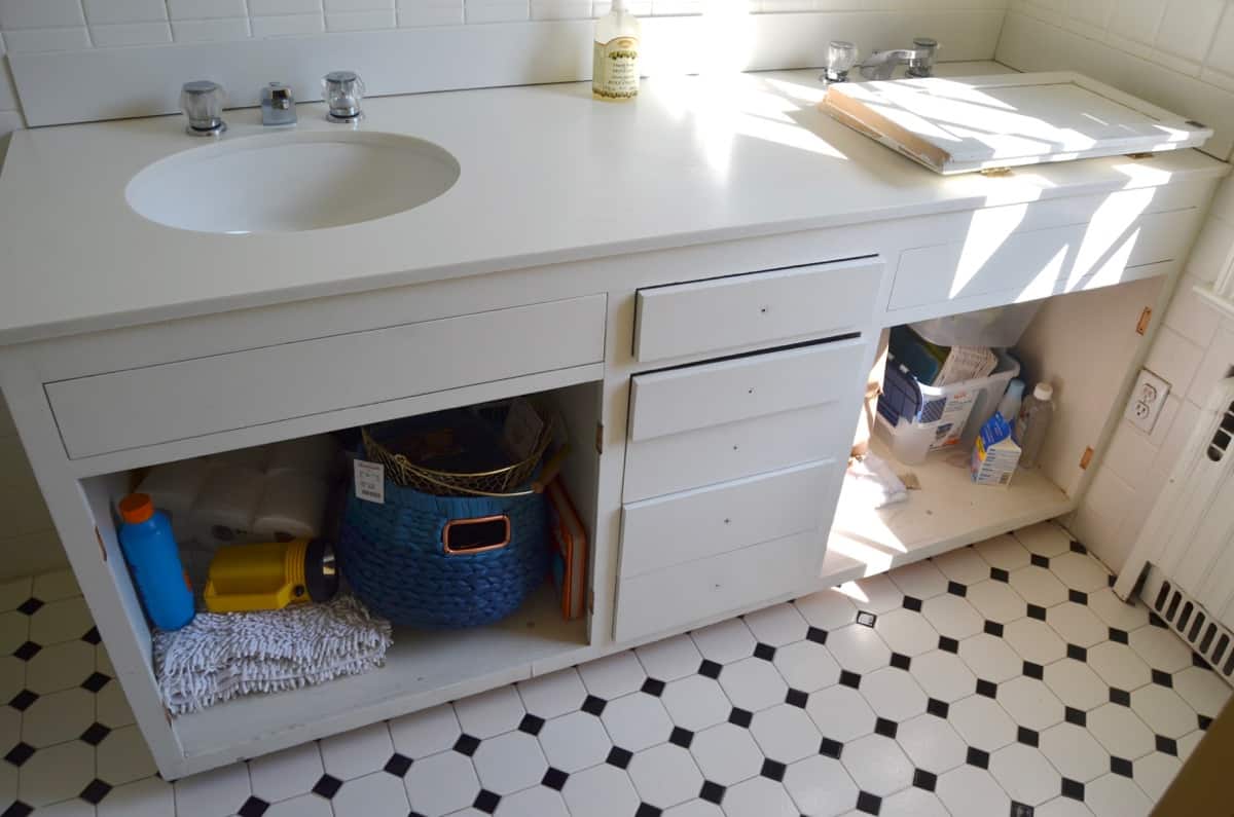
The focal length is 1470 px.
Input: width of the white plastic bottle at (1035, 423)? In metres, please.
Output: around 0.06 m
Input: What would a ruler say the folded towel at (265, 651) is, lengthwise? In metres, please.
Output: around 0.34 m
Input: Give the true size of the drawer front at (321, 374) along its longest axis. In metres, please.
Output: around 0.68 m
